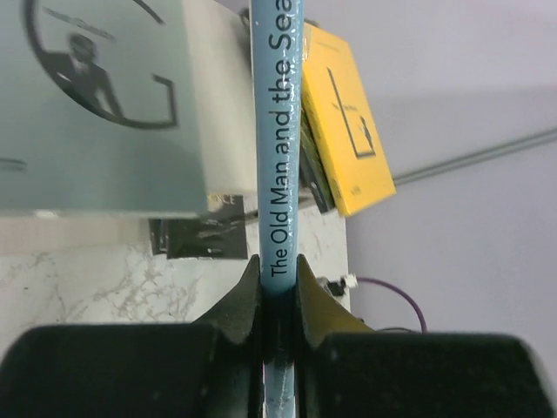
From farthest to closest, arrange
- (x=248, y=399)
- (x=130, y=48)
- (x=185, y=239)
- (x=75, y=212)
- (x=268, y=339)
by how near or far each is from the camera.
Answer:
(x=185, y=239), (x=130, y=48), (x=75, y=212), (x=268, y=339), (x=248, y=399)

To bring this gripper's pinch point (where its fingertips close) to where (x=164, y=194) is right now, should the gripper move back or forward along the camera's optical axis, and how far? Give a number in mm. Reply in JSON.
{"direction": "forward", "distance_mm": 71}

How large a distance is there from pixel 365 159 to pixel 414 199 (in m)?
0.72

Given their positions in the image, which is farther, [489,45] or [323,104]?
[489,45]

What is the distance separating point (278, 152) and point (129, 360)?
0.06 meters

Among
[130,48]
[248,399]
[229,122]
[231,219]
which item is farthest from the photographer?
[231,219]

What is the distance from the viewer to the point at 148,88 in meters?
0.23

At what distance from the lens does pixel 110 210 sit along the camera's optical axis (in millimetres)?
190

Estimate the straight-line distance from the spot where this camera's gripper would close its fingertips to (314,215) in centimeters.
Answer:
87.7

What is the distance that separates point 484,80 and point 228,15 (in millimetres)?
583

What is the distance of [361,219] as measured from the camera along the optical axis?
45.51 inches

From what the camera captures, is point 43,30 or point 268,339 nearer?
point 268,339

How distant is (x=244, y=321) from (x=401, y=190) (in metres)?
1.09

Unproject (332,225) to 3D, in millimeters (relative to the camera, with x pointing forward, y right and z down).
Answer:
(1088, 157, 46)

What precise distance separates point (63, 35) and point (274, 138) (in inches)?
7.21

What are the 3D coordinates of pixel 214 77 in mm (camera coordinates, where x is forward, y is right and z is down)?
(306, -62, -120)

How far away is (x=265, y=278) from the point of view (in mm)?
103

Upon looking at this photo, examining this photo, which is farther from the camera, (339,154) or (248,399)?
(339,154)

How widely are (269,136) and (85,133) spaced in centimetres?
15.2

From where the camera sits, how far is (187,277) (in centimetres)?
64.2

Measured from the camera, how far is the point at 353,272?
1122 mm

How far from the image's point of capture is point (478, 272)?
2.907 ft

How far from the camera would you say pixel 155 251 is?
1.686ft

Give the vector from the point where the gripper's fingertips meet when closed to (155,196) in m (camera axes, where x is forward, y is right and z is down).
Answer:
(0.065, -0.079, -0.027)

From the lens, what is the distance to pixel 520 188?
87.2 centimetres

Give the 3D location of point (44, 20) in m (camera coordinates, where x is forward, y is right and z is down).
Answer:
(0.186, -0.131, -0.105)

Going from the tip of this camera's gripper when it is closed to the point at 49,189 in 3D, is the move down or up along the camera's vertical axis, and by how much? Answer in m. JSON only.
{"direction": "up", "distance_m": 0.029}
